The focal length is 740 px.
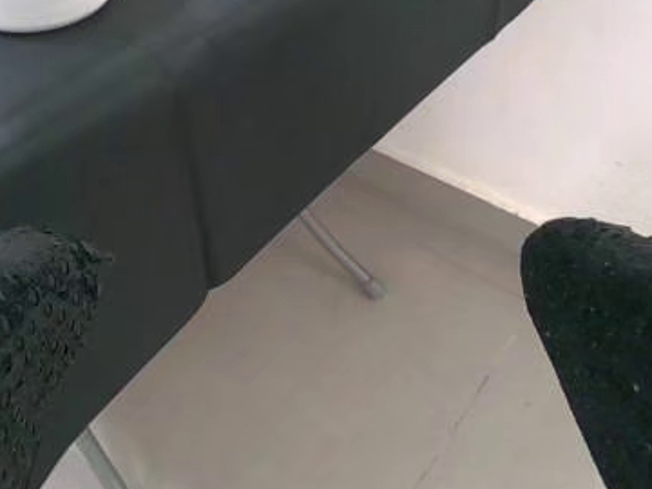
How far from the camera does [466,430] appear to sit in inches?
39.27

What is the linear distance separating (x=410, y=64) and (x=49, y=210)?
22.1 cm

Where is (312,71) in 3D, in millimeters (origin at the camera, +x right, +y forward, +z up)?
(-6, 309, 73)

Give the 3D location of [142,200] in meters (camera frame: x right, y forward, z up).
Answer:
(-0.064, 0.254, 0.015)

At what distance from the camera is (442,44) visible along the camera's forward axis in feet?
1.317

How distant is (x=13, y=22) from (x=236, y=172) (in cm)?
10.2

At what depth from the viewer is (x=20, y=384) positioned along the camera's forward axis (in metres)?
0.074

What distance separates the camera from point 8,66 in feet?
0.747

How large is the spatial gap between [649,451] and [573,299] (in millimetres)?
19

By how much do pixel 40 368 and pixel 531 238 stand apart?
66 mm

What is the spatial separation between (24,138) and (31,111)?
10 millimetres

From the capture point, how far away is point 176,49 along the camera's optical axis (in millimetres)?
247

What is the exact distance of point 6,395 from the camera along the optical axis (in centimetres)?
7.1

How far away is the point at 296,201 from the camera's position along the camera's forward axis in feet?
1.128

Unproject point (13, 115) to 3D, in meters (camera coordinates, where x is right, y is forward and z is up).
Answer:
(-0.094, 0.212, 0.039)

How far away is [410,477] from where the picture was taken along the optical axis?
0.944 m

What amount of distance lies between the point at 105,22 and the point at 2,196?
79mm

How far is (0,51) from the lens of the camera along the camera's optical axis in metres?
0.233
